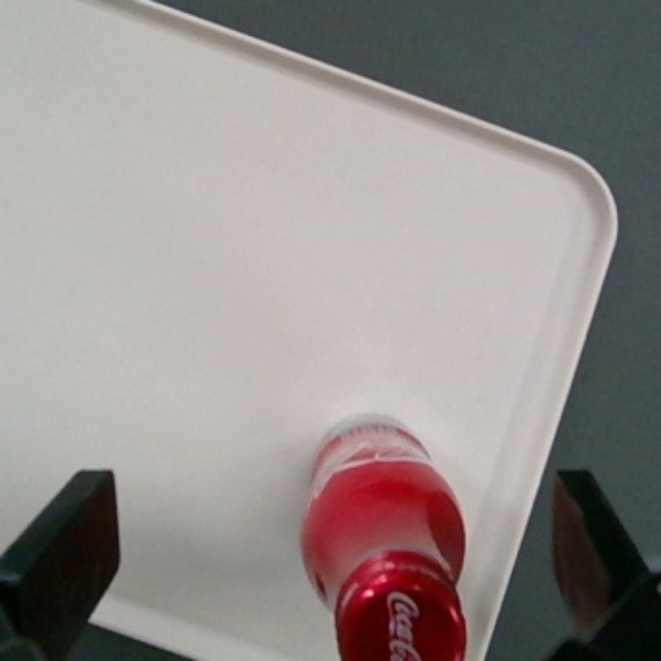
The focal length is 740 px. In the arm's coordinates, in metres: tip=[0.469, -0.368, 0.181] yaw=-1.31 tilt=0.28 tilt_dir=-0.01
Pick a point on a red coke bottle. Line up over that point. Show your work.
Red coke bottle: pixel (384, 535)
Spot straight below the gripper: (325, 402)
Gap right in the picture ≈ 0.016 m
Gap up in the picture ≈ -0.023 m
Picture right, in the arm's axes = (cos(yaw), sin(yaw)) = (cos(-1.31), sin(-1.31)) = (0.258, -0.966)
Picture up, in the arm's axes = (-sin(yaw), cos(yaw)) = (0.966, 0.258)
Move = gap right · picture right + gap up · picture up = 0.016 · (0.258, -0.966) + (-0.023) · (0.966, 0.258) = (-0.018, -0.021) m
New position = tip + move = (0.469, -0.368) + (-0.018, -0.021) = (0.451, -0.389) m
Length of the move = √((-0.018)² + (-0.021)²) = 0.028 m
Lined up before moving (within 0.02 m)? 0.028 ≥ 0.02, so no
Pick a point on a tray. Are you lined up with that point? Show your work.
Tray: pixel (77, 227)
Spot straight below the gripper: (325, 402)
Gap right in the picture ≈ -0.112 m
Gap up in the picture ≈ 0.081 m
Picture right, in the arm's axes = (cos(yaw), sin(yaw)) = (cos(-1.31), sin(-1.31)) = (0.258, -0.966)
Picture up, in the arm's axes = (-sin(yaw), cos(yaw)) = (0.966, 0.258)
Move = gap right · picture right + gap up · picture up = -0.112 · (0.258, -0.966) + 0.081 · (0.966, 0.258) = (0.049, 0.129) m
New position = tip + move = (0.469, -0.368) + (0.049, 0.129) = (0.518, -0.239) m
Length of the move = √(0.049² + 0.129²) = 0.138 m
Lined up (within 0.02 m)? 0.138 ≥ 0.02, so no
